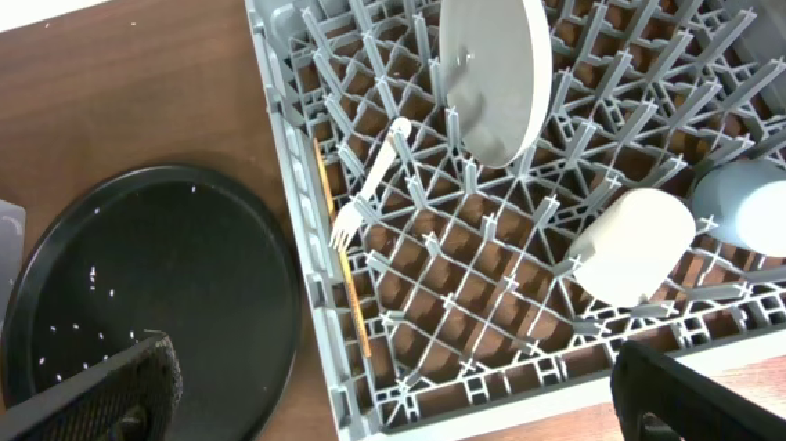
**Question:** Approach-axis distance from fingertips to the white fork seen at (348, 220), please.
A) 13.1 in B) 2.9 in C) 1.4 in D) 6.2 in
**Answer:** A)

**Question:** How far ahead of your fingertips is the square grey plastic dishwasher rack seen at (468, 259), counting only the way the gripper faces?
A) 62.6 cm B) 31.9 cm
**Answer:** B)

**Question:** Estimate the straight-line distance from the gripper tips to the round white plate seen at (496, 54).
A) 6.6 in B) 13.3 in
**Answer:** B)

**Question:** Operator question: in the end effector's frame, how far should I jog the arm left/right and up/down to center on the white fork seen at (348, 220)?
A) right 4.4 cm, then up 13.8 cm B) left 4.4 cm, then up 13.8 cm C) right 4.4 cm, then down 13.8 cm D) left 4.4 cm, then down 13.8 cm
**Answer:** D)

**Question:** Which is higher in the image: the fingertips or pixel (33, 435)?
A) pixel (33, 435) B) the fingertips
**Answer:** B)

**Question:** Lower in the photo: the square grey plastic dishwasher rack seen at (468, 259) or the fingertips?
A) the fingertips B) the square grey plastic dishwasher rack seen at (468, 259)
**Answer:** A)

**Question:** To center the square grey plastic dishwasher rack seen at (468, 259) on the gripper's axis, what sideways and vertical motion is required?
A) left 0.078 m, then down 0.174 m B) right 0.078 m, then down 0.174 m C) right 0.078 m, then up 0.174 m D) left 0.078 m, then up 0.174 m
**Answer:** B)

